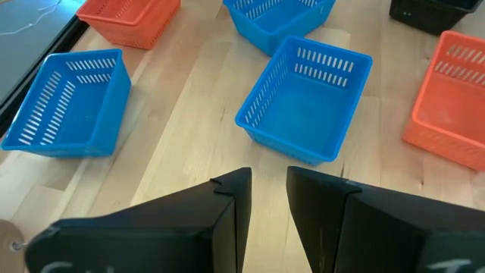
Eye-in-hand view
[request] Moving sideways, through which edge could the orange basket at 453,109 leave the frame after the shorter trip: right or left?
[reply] Right.
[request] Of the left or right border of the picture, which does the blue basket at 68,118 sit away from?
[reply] Right.
